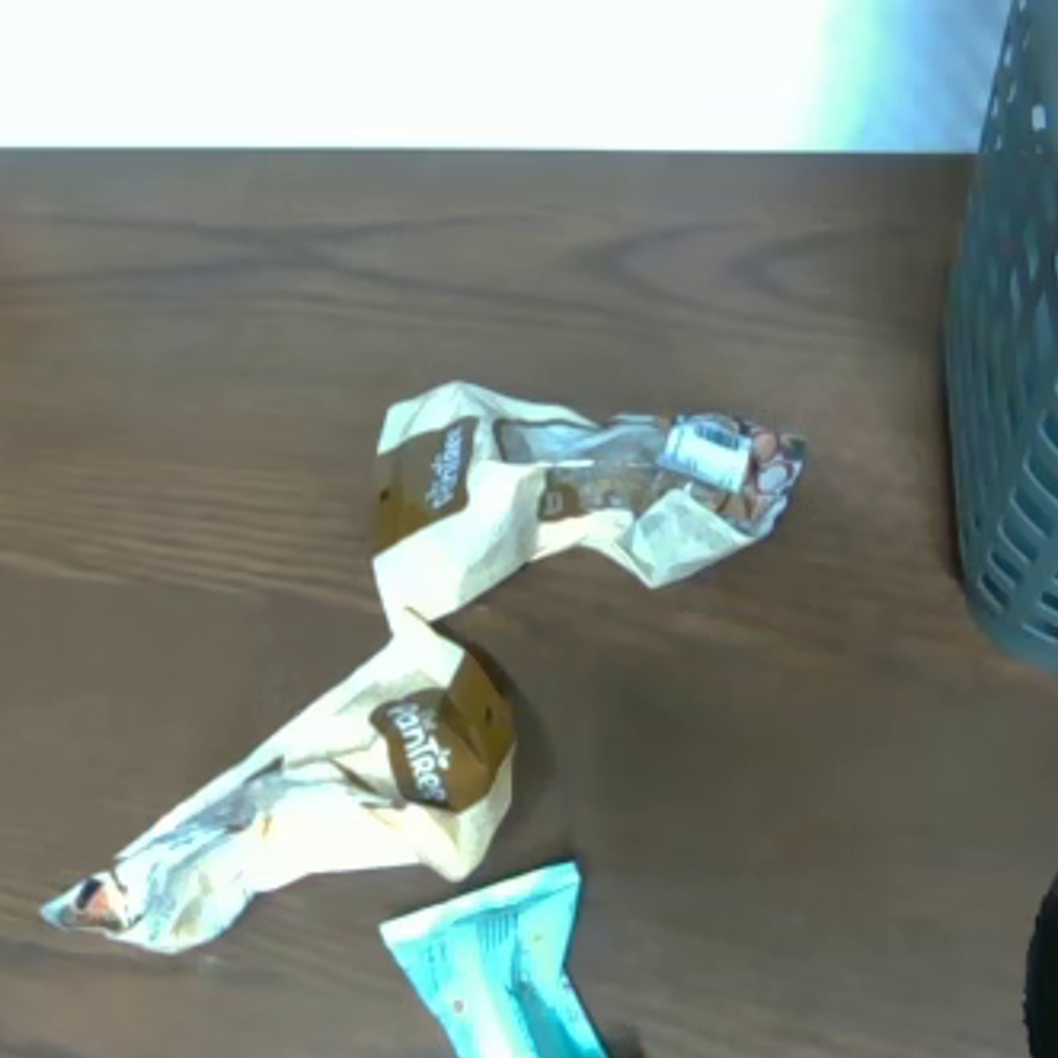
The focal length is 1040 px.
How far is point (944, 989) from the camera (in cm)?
41.0
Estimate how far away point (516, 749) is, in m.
0.487
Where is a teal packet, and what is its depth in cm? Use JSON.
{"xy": [477, 947], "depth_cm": 40.4}
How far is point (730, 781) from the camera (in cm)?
46.3
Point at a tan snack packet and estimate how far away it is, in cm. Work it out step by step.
Pixel: (372, 787)
Edge pixels: (184, 949), (498, 691)
Span in pixels = √((498 - 184)² + (949 - 691)²) = 406 px
Physical span ≈ 17.5 cm
Distance from the camera = focal length × physical span / span in pixels = 1040 × 17.5 / 406 = 44.8 cm
